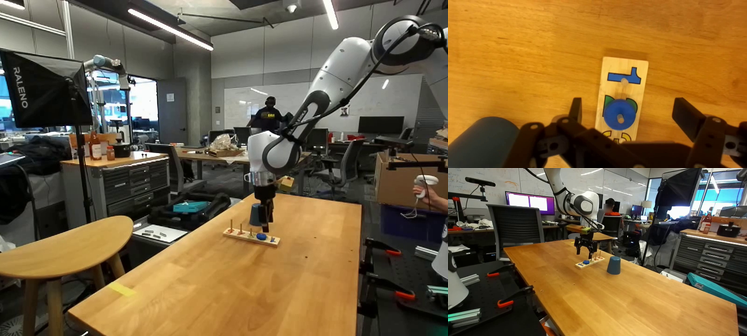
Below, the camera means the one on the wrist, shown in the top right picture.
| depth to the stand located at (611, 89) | 212 millimetres |
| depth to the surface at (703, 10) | 197 millimetres |
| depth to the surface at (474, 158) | 164 millimetres |
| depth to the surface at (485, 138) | 189 millimetres |
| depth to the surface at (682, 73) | 212 millimetres |
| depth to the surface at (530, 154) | 84 millimetres |
